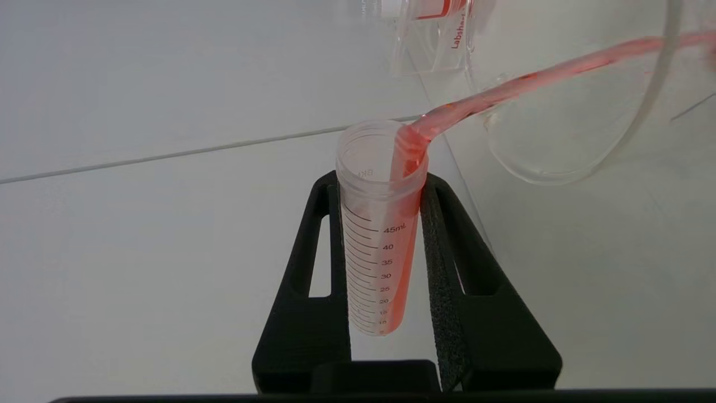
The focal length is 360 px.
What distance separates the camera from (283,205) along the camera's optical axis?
37.3cm

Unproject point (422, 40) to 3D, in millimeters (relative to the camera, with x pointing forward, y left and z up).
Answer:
(300, -57, 132)

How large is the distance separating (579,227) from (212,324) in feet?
1.01

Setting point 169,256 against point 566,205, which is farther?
point 169,256

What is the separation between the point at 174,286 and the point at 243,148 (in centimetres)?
15.9

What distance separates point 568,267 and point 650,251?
0.08 metres

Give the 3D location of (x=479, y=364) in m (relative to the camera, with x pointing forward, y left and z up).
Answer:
(0.065, -0.023, -0.030)

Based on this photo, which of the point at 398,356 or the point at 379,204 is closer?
the point at 379,204

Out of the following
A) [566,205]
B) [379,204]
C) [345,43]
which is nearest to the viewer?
[379,204]

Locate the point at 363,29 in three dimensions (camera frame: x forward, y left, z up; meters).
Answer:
(0.485, -0.012, 0.228)

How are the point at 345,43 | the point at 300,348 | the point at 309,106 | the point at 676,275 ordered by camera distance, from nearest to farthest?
the point at 300,348 < the point at 676,275 < the point at 309,106 < the point at 345,43

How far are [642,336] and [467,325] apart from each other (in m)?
0.22

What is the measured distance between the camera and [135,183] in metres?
0.38

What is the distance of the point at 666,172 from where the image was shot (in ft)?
0.61

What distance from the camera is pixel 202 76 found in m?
0.44

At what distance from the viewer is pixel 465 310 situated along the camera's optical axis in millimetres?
76

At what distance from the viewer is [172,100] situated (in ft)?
1.39

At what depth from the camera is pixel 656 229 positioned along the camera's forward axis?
0.649ft

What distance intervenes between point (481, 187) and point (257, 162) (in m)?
0.24

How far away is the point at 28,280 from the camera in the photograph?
336 mm

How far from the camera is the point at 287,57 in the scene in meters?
0.46

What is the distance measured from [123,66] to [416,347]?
0.47 meters

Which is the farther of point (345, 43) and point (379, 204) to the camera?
point (345, 43)
